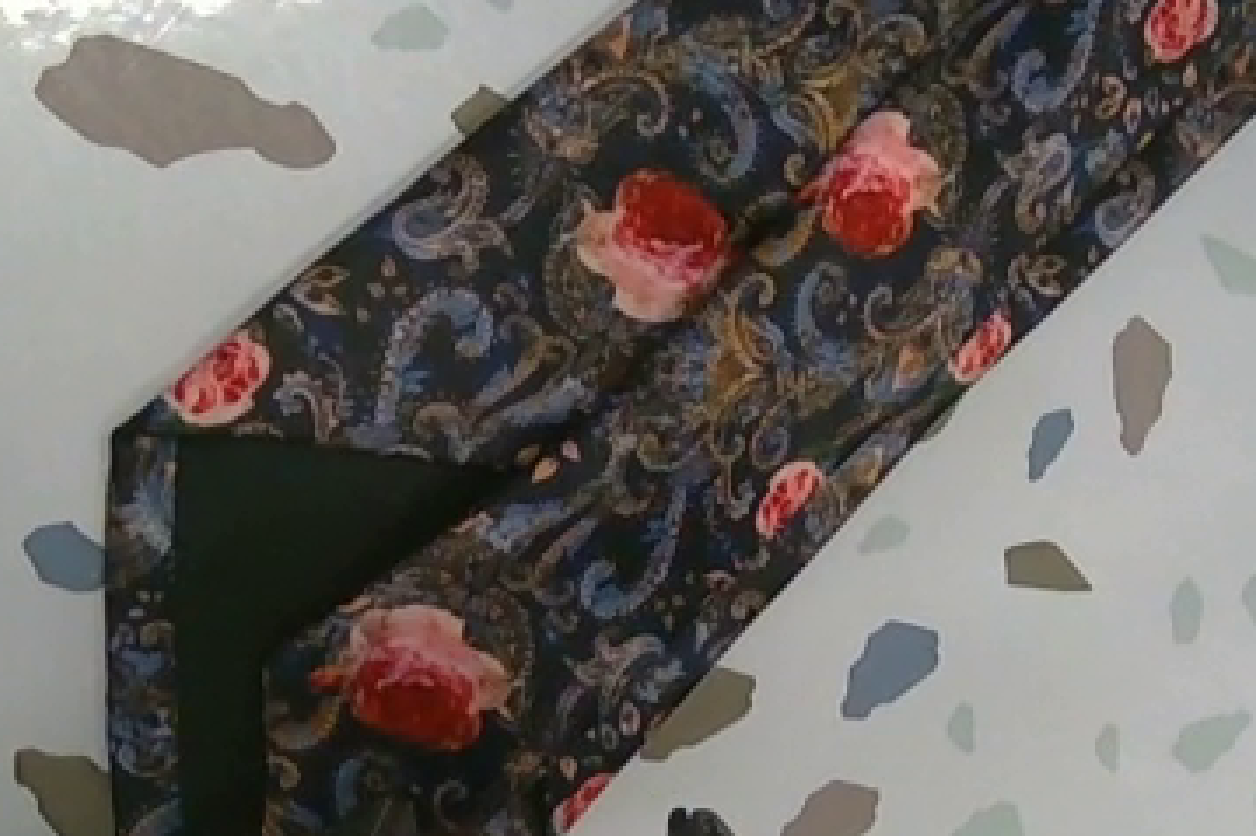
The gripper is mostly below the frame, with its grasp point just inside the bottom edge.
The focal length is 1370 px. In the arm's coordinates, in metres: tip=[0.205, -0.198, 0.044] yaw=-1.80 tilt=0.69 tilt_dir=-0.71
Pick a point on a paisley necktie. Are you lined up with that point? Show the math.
Paisley necktie: pixel (488, 487)
Going straight down, the gripper lands at: (476, 760)
Gap right in the picture ≈ 0.003 m
Gap up in the picture ≈ 0.034 m
Picture right, in the arm's axes = (cos(yaw), sin(yaw)) = (cos(-1.80), sin(-1.80)) = (-0.227, -0.974)
Picture up, in the arm's axes = (-sin(yaw), cos(yaw)) = (0.974, -0.227)
Move = gap right · picture right + gap up · picture up = 0.003 · (-0.227, -0.974) + 0.034 · (0.974, -0.227) = (0.032, -0.011) m
Goal = tip + move = (0.205, -0.198) + (0.032, -0.011) = (0.237, -0.209) m
Length of the move = √(0.032² + (-0.011)²) = 0.034 m
Lined up (within 0.02 m)? 0.034 ≥ 0.02, so no
